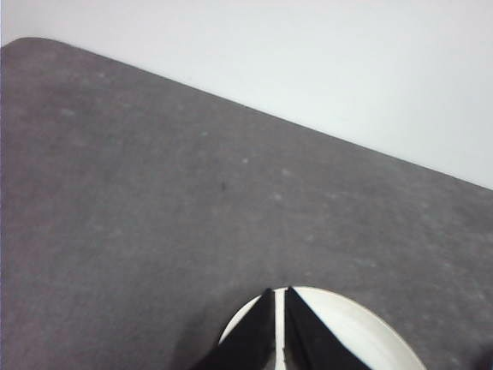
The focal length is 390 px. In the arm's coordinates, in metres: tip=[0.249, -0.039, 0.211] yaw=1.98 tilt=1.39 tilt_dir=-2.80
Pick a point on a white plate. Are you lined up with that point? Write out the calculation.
White plate: at (359, 343)
Spot straight below the gripper: below the picture
Offset right in the picture ≈ 0.146 m
Offset up in the picture ≈ 0.161 m
Picture right, in the arm's axes = (cos(yaw), sin(yaw)) = (cos(1.98), sin(1.98)) = (-0.398, 0.917)
Picture up, in the arm's axes = (-sin(yaw), cos(yaw)) = (-0.917, -0.398)
Move = offset right × picture right + offset up × picture up = 0.146 × (-0.398, 0.917) + 0.161 × (-0.917, -0.398) = (-0.206, 0.070) m
New position = tip + move = (0.249, -0.039) + (-0.206, 0.070) = (0.043, 0.031) m
Length of the move = √((-0.206)² + 0.070²) = 0.218 m
Lined up (within 0.02 m)? 0.218 ≥ 0.02, so no
